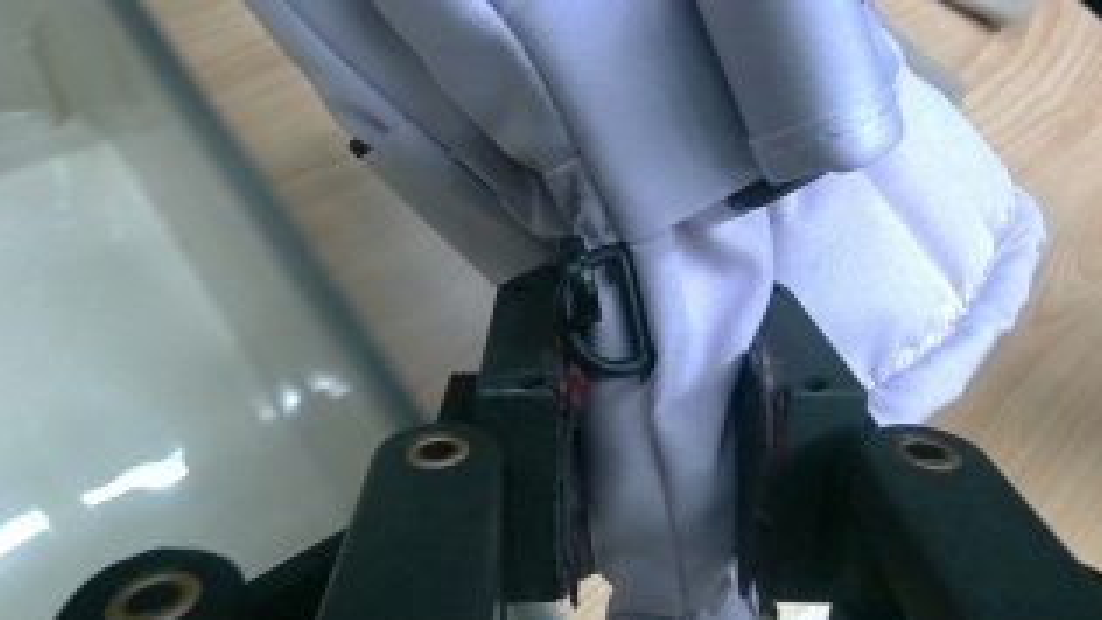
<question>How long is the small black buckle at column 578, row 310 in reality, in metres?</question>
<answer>0.015 m</answer>
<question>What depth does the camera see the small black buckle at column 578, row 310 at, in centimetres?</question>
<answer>8.6 cm</answer>
